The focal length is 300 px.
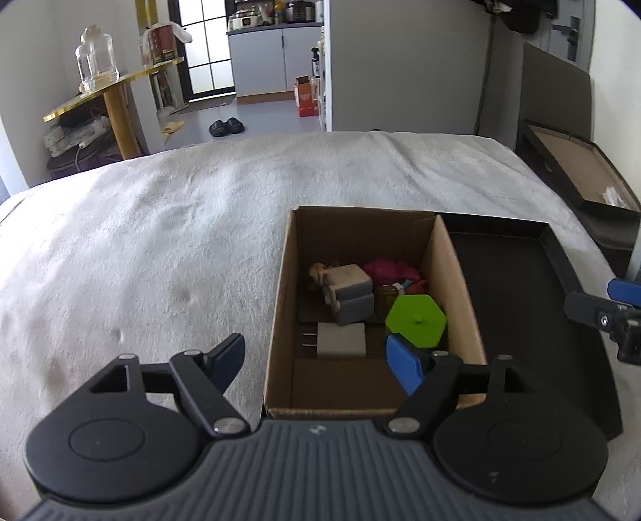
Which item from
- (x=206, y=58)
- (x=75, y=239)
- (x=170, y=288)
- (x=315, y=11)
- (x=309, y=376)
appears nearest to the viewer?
(x=309, y=376)

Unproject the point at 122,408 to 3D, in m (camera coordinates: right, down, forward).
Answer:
(-0.048, 0.036, 0.057)

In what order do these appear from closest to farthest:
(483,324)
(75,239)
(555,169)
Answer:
(483,324), (75,239), (555,169)

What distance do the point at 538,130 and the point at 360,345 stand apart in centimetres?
82.8

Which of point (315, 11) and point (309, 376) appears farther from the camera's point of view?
point (315, 11)

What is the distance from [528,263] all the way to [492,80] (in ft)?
4.81

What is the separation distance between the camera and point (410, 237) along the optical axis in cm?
28.9

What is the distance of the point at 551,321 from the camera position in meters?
0.28

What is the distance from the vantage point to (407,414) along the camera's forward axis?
0.06 meters

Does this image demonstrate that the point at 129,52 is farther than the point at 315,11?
No

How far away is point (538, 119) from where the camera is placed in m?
0.62

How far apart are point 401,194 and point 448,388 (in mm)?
445

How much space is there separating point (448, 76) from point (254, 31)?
1667 millimetres

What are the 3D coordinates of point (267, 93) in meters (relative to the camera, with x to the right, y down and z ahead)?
(-0.430, -1.545, 2.327)

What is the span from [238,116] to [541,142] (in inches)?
85.32

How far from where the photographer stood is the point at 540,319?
28.4 cm

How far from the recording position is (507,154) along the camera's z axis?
1.903ft

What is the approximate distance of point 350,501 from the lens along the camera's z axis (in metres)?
0.04

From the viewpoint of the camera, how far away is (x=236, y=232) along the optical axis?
1.362ft

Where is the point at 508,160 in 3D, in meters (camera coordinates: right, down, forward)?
(0.452, -0.248, 0.561)

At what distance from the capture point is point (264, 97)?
234.5 cm

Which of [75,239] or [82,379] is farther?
[75,239]

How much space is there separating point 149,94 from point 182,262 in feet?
5.41
